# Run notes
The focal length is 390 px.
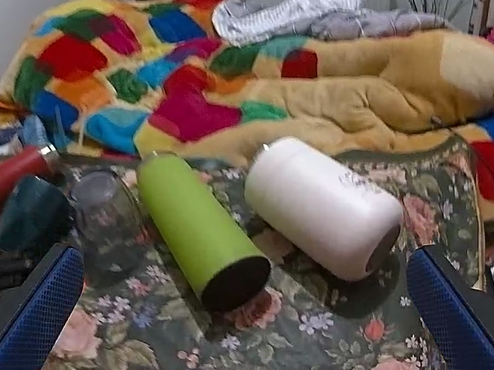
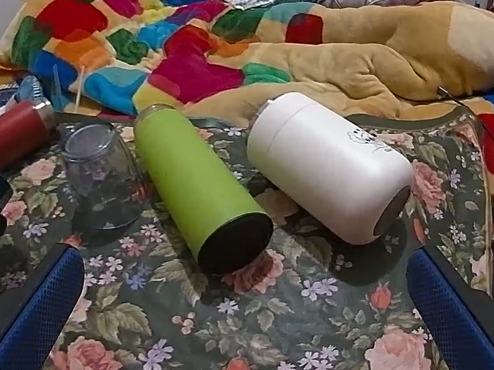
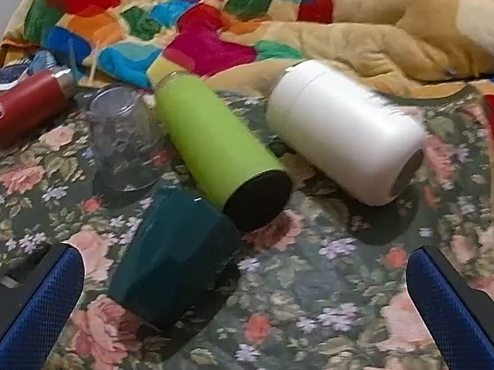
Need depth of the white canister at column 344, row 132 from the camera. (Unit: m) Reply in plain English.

It's about 0.297 meters away.

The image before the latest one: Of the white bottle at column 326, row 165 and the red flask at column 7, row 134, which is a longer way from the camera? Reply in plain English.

The red flask lies farther out.

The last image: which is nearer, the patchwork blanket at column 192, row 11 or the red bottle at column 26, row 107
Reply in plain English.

The red bottle is nearer.

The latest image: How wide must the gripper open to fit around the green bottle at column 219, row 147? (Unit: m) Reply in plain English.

Best guess: 0.064 meters.

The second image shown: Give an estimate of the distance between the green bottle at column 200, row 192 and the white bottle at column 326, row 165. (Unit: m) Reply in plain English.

About 0.098 meters, straight-line.

